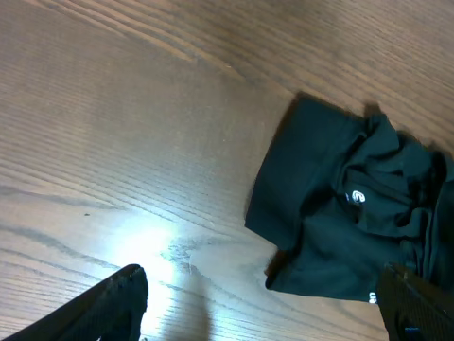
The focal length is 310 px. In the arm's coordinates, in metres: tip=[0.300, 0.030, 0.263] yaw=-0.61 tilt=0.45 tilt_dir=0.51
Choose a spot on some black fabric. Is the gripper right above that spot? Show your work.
Black fabric: at (436, 221)
Going straight down, the gripper lands at: (214, 185)
Gap right in the image ≈ 0.274 m
Gap up in the image ≈ -0.044 m
Image right, in the arm's axes = (cos(yaw), sin(yaw)) = (cos(-0.61), sin(-0.61)) = (0.820, -0.573)
Image up, in the arm's axes = (-sin(yaw), cos(yaw)) = (0.573, 0.820)
Move = gap right × image right + gap up × image up = 0.274 × (0.820, -0.573) + (-0.044) × (0.573, 0.820) = (0.199, -0.193) m
Goal = tip + move = (0.300, 0.030) + (0.199, -0.193) = (0.499, -0.163) m
Distance to move = √(0.199² + (-0.193)²) = 0.277 m
Lined up (within 0.02 m)? 0.277 ≥ 0.02, so no
